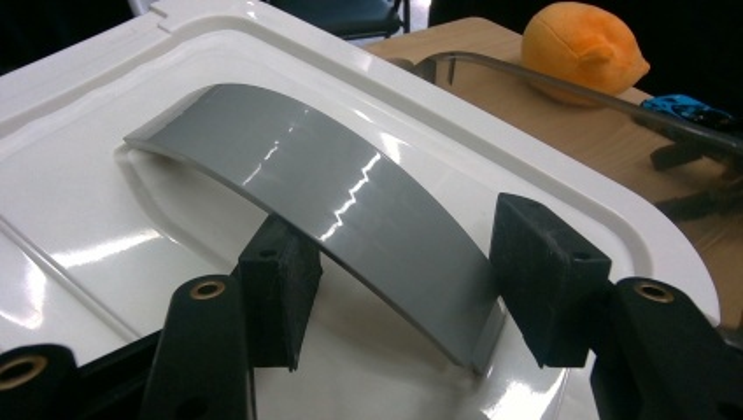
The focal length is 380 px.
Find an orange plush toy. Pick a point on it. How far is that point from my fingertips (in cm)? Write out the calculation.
Where the fingertips would meet: pixel (404, 235), depth ~ 11.4 cm
Orange plush toy: pixel (579, 44), depth ~ 42.9 cm
Forward = object depth - fingertip depth = 42.9 - 11.4 = 31.5 cm
Right of the fingertips ~ 22.6 cm
Down from the fingertips ~ -19.6 cm
Distance = sqrt(forward**2 + right**2 + down**2) = sqrt(31.5**2 + 22.6**2 + (-19.6)**2) = 43.4 cm
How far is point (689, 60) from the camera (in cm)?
99.4
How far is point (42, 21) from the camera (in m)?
1.650
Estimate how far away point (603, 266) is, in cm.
7.4
